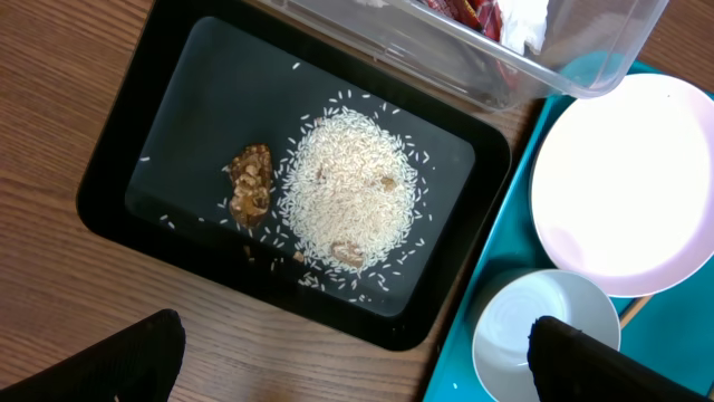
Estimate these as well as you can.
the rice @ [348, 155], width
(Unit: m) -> 0.109 m or so.
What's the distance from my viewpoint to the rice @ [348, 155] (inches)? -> I'd say 11.4 in.
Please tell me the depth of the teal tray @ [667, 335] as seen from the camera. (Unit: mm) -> Roughly 342 mm.
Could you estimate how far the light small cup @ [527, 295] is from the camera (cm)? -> It's about 31.6 cm away.
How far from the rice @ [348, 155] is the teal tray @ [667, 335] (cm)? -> My estimate is 34.8 cm.
